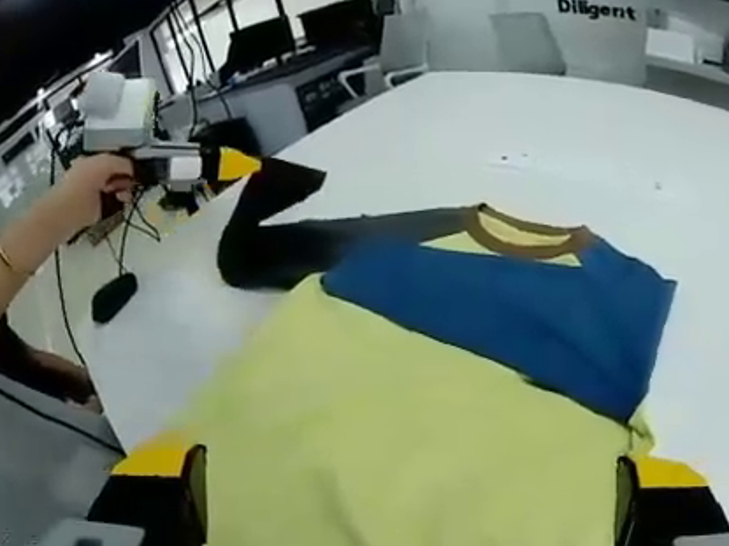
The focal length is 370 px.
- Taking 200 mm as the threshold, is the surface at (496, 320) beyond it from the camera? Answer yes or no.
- yes
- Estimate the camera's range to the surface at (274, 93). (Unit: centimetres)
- It's about 204.9 cm away.
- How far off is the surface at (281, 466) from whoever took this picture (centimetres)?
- About 24.0 cm from the camera.
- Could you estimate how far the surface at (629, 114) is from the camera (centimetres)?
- About 55.2 cm.
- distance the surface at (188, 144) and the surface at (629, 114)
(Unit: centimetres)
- Roughly 75.8 cm in a straight line.
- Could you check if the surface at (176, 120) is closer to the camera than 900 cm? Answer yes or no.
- yes
